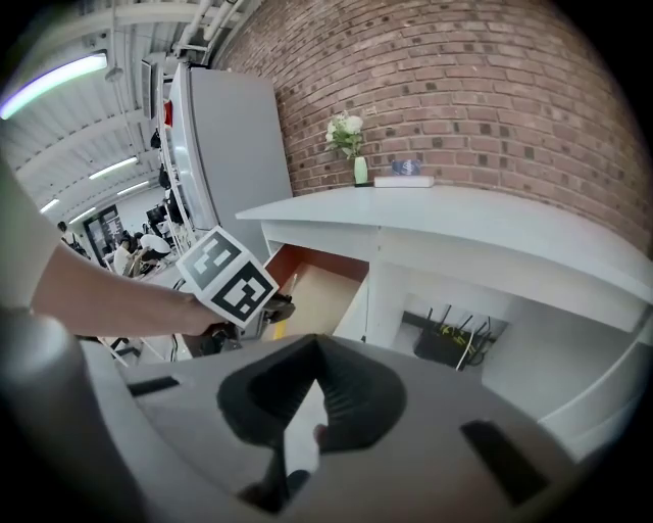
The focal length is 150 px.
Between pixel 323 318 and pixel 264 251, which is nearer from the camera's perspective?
pixel 323 318

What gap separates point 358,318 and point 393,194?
0.25 metres

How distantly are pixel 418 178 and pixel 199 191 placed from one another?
2.616 ft

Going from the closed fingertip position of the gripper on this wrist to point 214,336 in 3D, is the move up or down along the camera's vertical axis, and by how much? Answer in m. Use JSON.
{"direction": "down", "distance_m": 0.046}

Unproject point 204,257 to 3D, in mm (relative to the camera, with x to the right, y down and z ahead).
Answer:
(-118, -4, 132)

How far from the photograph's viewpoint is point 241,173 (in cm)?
63.1

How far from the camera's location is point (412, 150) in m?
0.49

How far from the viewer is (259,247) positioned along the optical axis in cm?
80.9

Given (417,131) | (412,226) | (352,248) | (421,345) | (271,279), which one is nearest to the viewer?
(412,226)

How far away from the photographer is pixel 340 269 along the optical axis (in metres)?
0.41

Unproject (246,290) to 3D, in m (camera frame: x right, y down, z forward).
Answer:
(-0.078, 0.030, 0.147)

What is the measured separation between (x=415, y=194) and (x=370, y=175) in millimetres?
470

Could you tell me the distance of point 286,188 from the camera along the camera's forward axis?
33.66 inches

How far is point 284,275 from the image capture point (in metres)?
0.47

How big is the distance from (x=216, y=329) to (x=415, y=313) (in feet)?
2.79

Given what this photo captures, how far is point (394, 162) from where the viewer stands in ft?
1.32

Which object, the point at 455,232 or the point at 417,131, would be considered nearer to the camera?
the point at 455,232

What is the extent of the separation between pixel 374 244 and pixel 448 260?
0.10m

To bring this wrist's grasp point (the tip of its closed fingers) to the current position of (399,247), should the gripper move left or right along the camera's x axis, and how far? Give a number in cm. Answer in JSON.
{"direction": "right", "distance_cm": 11.0}

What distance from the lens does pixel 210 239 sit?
144mm

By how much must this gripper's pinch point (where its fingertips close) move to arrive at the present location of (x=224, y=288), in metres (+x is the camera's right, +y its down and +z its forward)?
(-0.083, -0.028, 0.021)

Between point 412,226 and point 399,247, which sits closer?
point 412,226

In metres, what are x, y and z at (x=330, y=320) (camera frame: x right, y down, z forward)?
(0.018, 0.139, 0.351)

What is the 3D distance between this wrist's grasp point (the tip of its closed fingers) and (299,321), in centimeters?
30.4

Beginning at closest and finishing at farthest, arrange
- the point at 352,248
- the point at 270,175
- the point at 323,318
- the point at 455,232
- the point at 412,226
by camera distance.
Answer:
the point at 455,232 < the point at 412,226 < the point at 352,248 < the point at 323,318 < the point at 270,175

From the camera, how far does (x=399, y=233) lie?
7.27 inches

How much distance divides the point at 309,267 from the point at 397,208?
35.8 centimetres
